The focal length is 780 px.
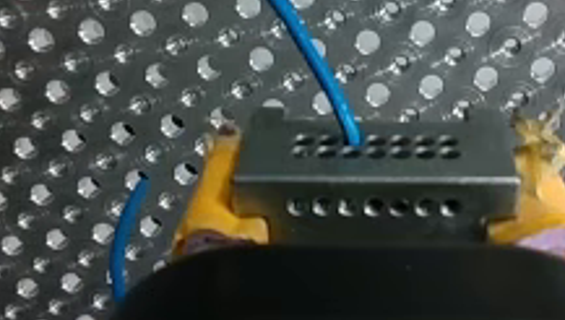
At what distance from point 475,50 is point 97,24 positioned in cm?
14.2

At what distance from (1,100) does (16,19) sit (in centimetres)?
3.3

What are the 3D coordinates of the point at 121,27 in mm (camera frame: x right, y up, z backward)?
(-59, 49, -297)

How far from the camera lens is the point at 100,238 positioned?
0.334 metres

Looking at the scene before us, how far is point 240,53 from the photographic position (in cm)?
30.2

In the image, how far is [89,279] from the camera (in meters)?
0.342

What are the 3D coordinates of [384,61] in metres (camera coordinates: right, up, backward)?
(0.039, 0.038, -0.297)

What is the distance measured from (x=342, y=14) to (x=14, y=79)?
0.126m

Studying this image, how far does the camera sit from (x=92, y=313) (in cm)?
34.9

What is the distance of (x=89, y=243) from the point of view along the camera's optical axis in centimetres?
33.6

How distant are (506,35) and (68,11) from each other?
16.3cm

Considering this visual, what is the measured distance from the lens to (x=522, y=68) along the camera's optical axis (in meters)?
0.294

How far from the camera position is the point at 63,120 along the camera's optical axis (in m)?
0.315

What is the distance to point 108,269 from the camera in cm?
33.9

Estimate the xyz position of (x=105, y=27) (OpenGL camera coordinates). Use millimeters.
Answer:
(-65, 49, -297)

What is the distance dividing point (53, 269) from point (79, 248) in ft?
0.051

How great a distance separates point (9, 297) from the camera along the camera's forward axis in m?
0.349

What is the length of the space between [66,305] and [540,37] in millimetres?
225
